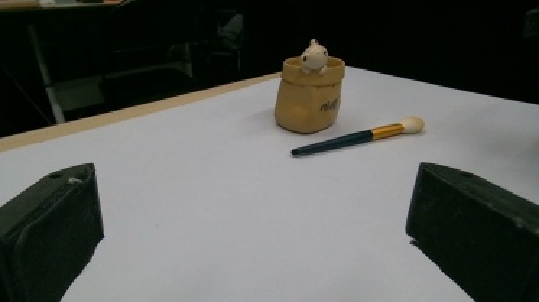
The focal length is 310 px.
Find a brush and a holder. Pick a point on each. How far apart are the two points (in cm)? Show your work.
Brush: pixel (359, 136), depth ≈ 35.8 cm
Holder: pixel (309, 96), depth ≈ 36.2 cm
Gap in the image plane ≈ 7.3 cm
Depth gap = 36.2 - 35.8 = 0.4 cm
Total distance = sqrt(gap in the image plane^2 + depth gap^2) = sqrt(7.3^2 + 0.4^2) = 7.3 cm
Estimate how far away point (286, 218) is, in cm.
25.5
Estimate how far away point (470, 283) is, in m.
0.075
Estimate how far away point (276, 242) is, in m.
0.233
